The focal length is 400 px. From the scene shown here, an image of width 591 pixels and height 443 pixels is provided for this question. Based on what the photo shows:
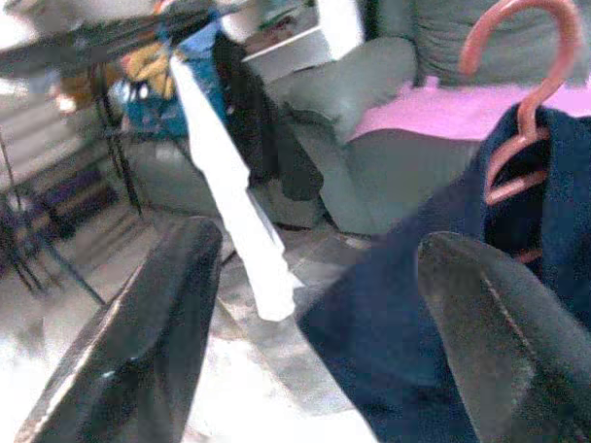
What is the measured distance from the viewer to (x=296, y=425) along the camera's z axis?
922 millimetres

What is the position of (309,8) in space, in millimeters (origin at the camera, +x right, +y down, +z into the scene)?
(47, -713, 1304)

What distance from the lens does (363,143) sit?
3.373 ft

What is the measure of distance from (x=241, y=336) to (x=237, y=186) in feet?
1.64

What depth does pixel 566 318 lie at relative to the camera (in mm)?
62

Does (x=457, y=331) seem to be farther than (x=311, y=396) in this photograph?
No

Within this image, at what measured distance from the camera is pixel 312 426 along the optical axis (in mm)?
908

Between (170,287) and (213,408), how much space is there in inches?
42.31

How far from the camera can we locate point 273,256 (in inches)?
41.17

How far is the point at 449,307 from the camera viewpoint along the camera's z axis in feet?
0.29

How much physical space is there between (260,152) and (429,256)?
905 mm

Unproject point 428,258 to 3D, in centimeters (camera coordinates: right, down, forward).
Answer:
(3.4, 1.0, 10.0)

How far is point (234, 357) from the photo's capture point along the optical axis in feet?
3.67

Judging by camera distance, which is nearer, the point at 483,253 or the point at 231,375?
the point at 483,253

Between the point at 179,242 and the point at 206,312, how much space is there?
0.053ft

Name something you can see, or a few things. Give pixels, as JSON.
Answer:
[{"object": "pink hanger", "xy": [527, 115]}]

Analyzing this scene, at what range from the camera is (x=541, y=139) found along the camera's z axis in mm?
220

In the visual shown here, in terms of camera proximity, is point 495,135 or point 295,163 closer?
point 495,135
